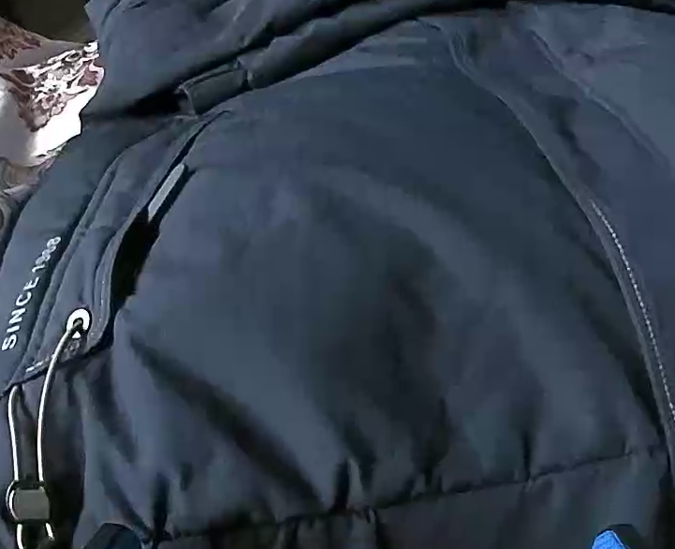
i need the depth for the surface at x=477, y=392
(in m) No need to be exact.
around 0.13 meters
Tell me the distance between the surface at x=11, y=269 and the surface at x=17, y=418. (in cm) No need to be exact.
around 9 centimeters
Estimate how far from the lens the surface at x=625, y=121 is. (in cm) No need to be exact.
around 20 centimeters
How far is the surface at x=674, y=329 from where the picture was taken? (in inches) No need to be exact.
around 5 inches
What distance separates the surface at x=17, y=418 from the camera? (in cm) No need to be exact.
around 13 centimeters
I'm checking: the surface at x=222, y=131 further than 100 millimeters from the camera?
yep
